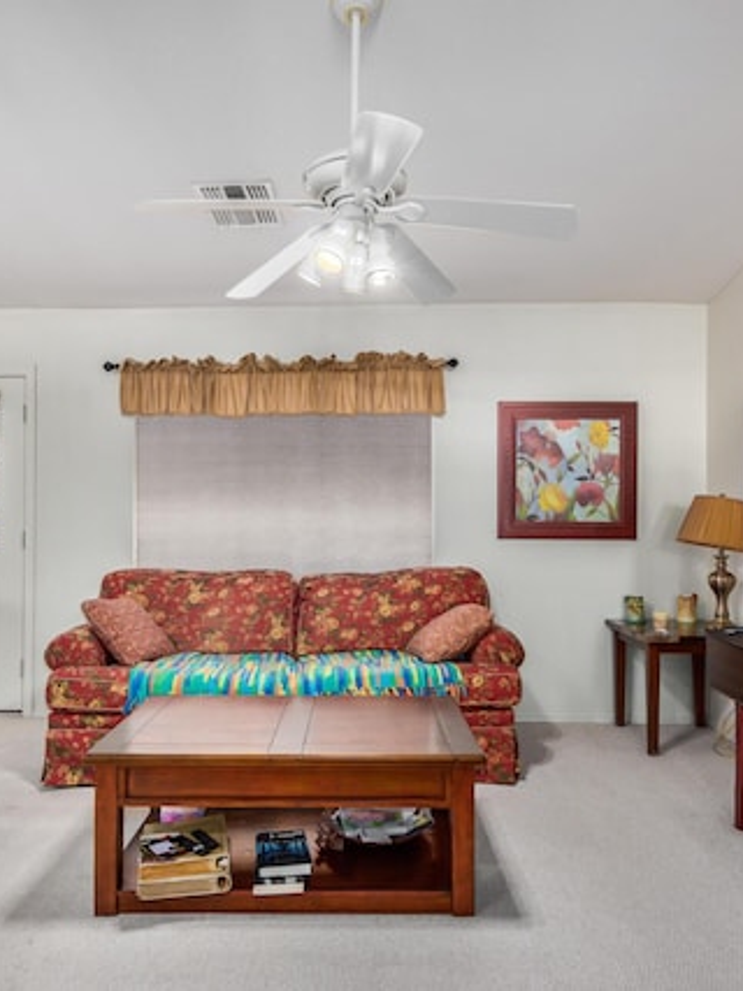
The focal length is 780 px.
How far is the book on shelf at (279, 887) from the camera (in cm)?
227.3
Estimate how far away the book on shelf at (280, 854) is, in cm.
236.1
